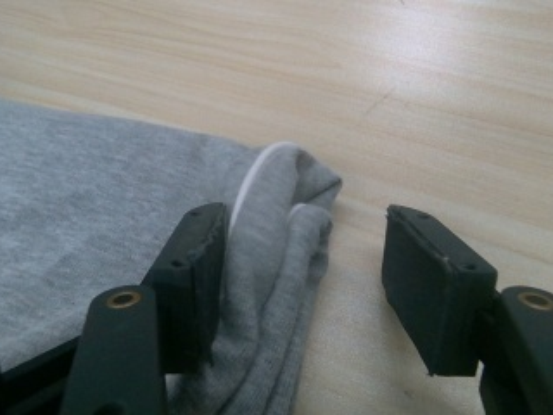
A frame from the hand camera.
point (222,184) rearward offset from point (517,296): 51 mm
point (415,220) depth from viewpoint: 87 mm
point (149,287) compared to point (355,261), nearer: point (149,287)
point (277,268) camera distance: 90 mm
point (406,388) distance from viewpoint: 104 mm
3D distance between point (406,388) and point (277,268): 52 mm
